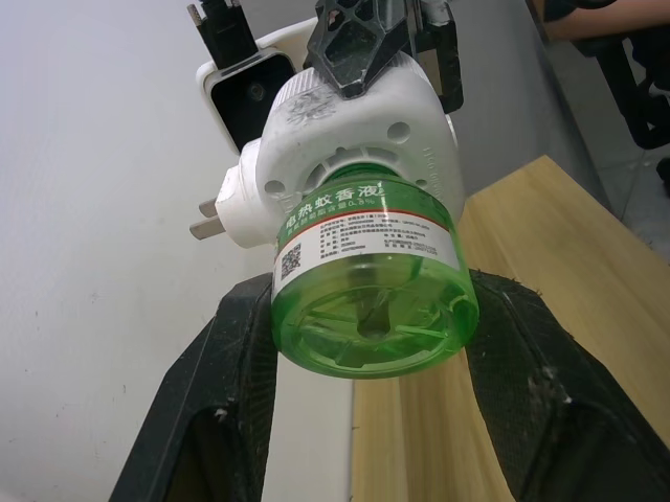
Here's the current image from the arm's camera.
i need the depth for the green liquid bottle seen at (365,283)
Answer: Around 7.4 cm
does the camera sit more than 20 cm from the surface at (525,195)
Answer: Yes
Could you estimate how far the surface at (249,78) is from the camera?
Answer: Around 17.5 cm
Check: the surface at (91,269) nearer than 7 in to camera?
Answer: No
